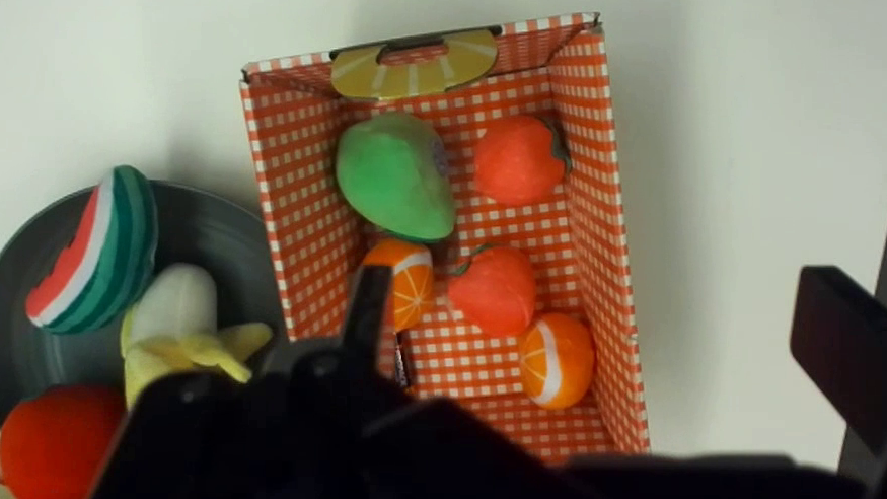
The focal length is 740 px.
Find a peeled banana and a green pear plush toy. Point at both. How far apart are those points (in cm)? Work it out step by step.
Peeled banana: at (174, 326), depth ≈ 45.5 cm
Green pear plush toy: at (394, 175), depth ≈ 40.9 cm
Difference across the image ≈ 16.5 cm
Depth difference = 45.5 − 40.9 = 4.6 cm
Distance = √(difference across the image² + depth difference²) = √(16.5² + 4.6²) = 17.1 cm
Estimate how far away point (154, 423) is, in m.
0.10
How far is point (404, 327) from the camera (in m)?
0.45
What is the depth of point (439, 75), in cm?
33.7
